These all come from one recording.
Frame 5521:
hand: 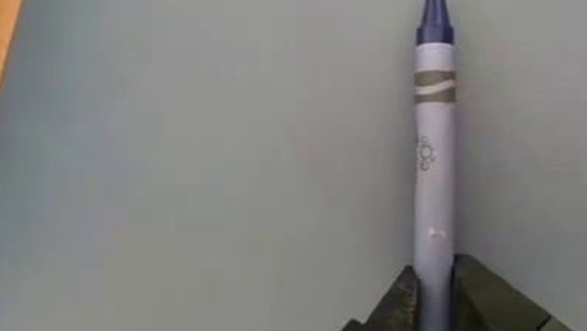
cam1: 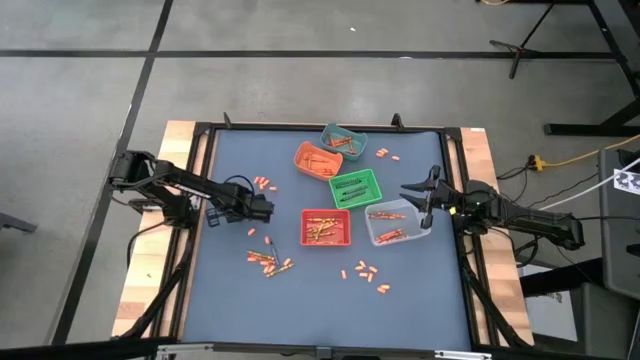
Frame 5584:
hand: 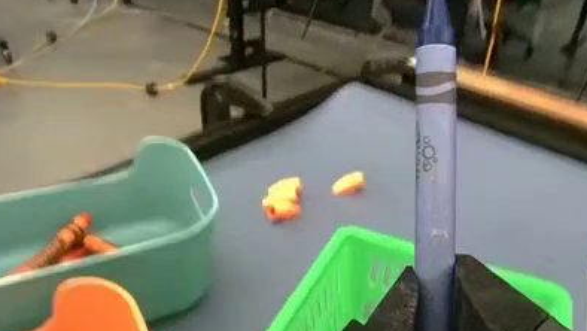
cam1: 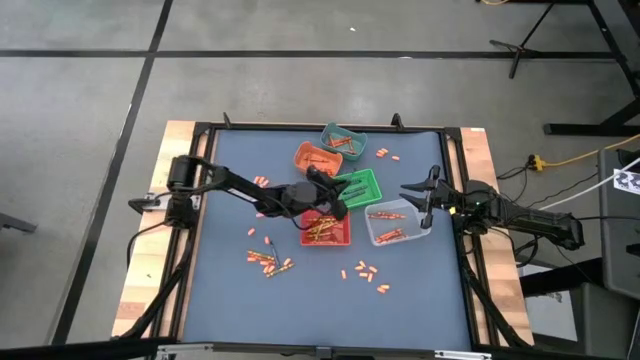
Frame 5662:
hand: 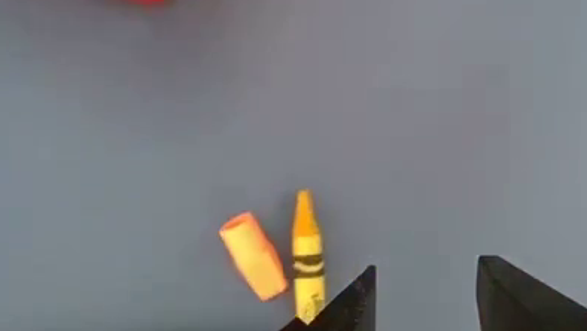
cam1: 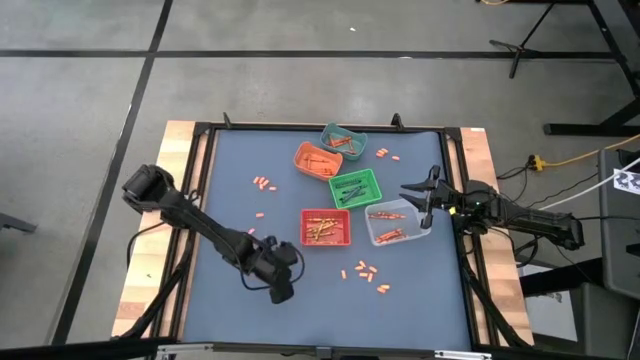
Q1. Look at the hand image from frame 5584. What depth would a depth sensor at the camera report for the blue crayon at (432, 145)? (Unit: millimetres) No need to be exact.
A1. Approximately 92 mm.

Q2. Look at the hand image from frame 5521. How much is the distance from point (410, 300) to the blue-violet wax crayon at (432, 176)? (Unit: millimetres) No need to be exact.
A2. Approximately 26 mm.

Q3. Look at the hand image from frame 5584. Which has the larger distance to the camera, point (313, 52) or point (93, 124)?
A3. Point (313, 52).

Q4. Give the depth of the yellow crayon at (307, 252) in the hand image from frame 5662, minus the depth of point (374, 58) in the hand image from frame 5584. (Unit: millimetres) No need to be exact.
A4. -3150 mm.

